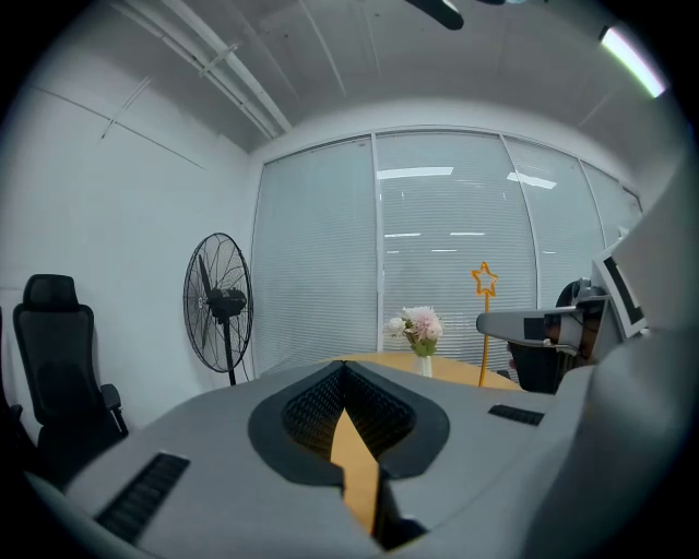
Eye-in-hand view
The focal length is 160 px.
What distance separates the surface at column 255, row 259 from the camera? Depth: 1.35 meters.
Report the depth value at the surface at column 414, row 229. It's about 1.01 meters away.
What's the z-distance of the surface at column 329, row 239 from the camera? Depth: 1.16 meters.
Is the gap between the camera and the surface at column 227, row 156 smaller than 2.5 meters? yes
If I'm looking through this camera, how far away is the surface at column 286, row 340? Maybe 1.22 meters.
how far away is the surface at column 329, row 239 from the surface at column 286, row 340 Approximately 0.85 meters.
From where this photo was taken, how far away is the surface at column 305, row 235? Close to 1.22 meters.
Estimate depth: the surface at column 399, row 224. It's roughly 1.04 meters from the lens.
